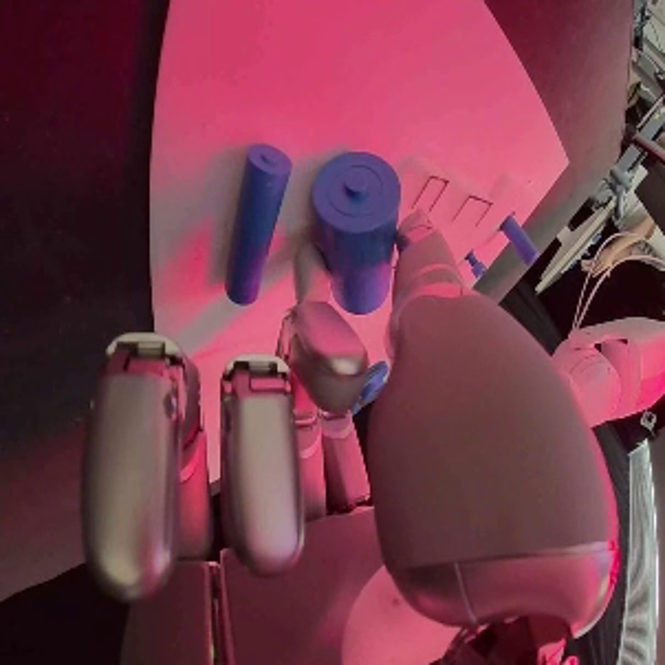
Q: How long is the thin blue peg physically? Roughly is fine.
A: Approximately 5 centimeters.
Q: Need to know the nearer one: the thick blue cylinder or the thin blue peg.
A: The thin blue peg is nearer the lens.
